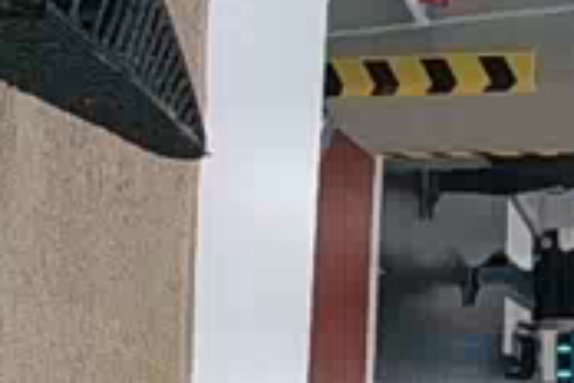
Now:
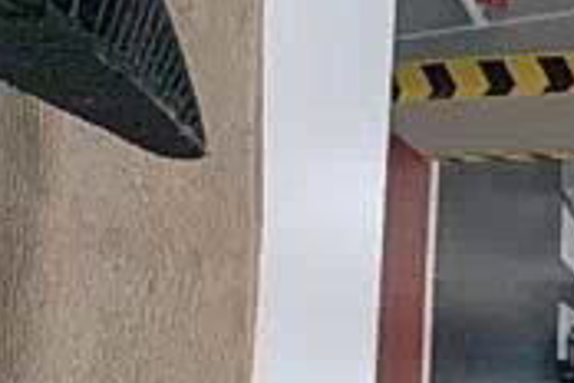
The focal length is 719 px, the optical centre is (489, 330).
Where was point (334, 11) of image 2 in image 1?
[267, 21]
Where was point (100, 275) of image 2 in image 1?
[43, 271]
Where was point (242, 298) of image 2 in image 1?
[178, 293]
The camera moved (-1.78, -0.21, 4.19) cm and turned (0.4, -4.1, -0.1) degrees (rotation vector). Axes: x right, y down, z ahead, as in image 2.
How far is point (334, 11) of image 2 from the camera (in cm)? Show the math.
Same point in image 1: (267, 21)
Lens distortion: small
With the camera's turn undone = (267, 21) rotated by (-0.4, 4.1, 0.1) degrees = (323, 32)
Disparity in y = 32 - 11 = 21 px
Pixels from centre = 32 - 330 = -298 px
Depth = (focal length * move down - pixels from centre * move ahead) / disparity = (719 * (-0.21) - (-298) * 4.19) / 21 = (-150.99 - (-1248.62)) / 21 = 1097.63 / 21 = 52.3 cm
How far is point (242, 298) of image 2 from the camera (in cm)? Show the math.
Same point in image 1: (178, 293)
Lens distortion: small
With the camera's turn undone = (178, 293) rotated by (-0.4, 4.1, 0.1) degrees = (237, 299)
Disparity in x = 237 - 242 = -5 px, too small to triangulate
Depth: about 39.7 cm
